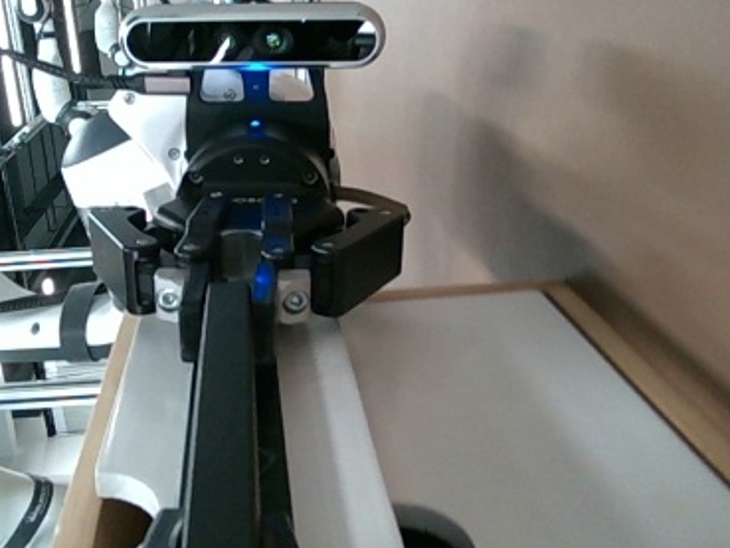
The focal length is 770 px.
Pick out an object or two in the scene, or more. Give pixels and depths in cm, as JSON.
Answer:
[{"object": "white panel", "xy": [594, 493], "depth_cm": 22.6}, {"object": "bar", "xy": [224, 416], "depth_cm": 17.0}]

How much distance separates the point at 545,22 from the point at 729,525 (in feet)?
0.799

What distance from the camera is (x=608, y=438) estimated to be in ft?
0.830

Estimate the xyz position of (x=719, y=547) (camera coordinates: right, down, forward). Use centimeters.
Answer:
(9.1, 7.0, 20.6)

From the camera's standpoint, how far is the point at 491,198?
469 millimetres

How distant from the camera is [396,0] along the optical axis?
67.5 centimetres

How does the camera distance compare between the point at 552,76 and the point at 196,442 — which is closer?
the point at 196,442

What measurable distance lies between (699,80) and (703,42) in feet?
0.038

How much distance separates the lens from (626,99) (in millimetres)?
305

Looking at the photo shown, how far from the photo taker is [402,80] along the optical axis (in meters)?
0.680

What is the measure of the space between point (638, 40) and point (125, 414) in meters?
0.226

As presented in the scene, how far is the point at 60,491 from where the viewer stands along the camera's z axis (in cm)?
73.4

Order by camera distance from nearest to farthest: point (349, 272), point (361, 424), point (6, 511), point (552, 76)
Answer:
point (361, 424)
point (349, 272)
point (552, 76)
point (6, 511)

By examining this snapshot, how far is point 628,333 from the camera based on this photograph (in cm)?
31.7

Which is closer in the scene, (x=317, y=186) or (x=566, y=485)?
(x=566, y=485)

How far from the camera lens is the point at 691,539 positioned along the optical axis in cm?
20.9

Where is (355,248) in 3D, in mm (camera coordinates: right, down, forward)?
(-4, -9, 265)
